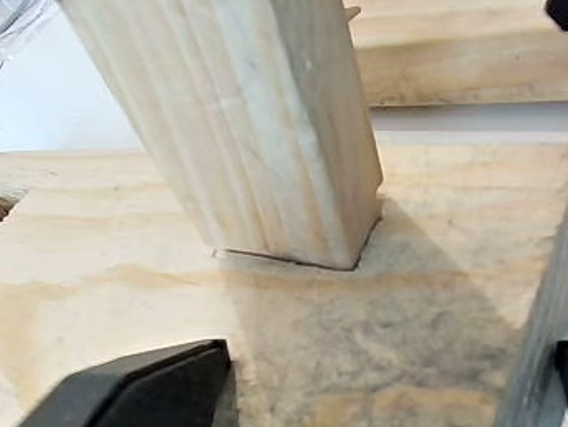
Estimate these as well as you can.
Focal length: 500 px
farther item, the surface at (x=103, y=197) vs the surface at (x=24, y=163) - The surface at (x=24, y=163).
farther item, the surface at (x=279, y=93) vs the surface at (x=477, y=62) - The surface at (x=477, y=62).
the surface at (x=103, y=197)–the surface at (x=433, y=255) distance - 10.8 centimeters.
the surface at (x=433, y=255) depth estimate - 9.5 centimeters.
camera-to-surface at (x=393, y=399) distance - 7.8 centimeters.
